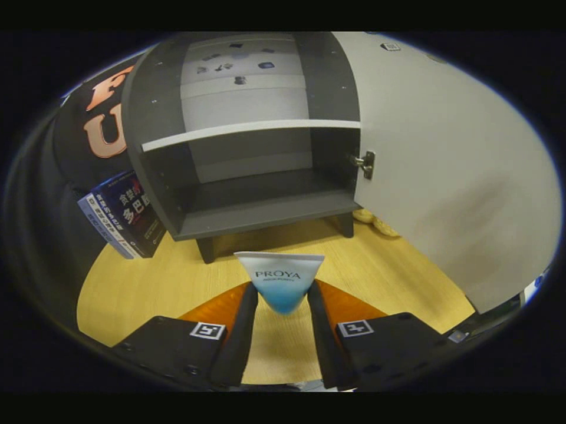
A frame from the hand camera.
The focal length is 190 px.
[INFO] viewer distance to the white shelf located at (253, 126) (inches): 11
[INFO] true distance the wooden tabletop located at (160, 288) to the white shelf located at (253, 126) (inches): 16
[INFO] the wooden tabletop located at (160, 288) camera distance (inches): 13
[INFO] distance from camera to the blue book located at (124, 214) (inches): 14
